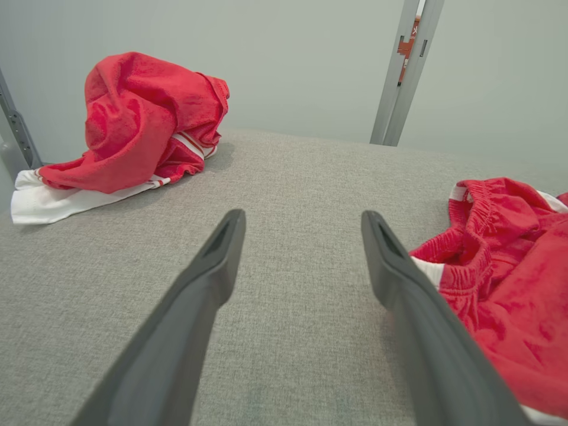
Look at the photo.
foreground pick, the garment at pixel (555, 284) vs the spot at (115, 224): garment at pixel (555, 284)
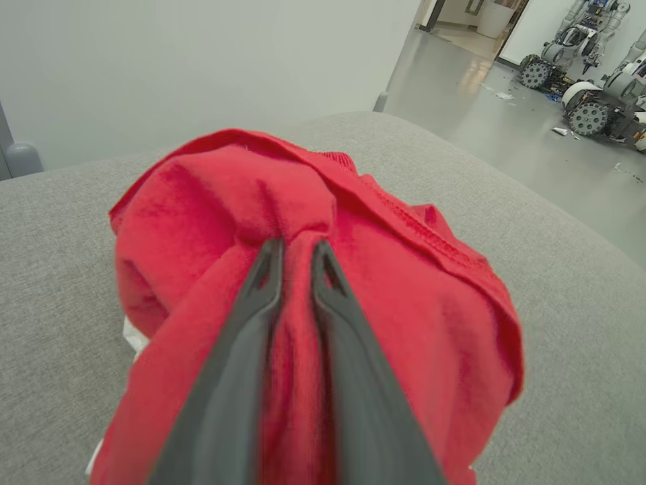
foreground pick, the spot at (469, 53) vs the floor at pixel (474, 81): floor at pixel (474, 81)
